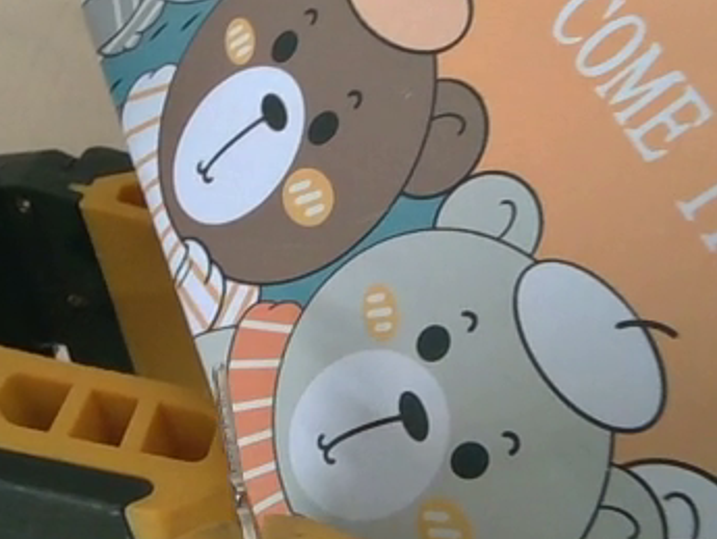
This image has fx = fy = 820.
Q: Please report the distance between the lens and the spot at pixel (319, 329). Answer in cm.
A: around 11 centimeters
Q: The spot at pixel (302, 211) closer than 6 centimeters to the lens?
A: nope
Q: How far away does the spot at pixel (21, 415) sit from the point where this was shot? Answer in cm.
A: around 12 centimeters
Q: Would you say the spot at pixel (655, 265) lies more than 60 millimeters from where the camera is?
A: yep
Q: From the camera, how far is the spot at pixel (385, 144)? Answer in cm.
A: around 11 centimeters
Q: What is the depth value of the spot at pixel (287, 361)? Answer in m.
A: around 0.12 meters
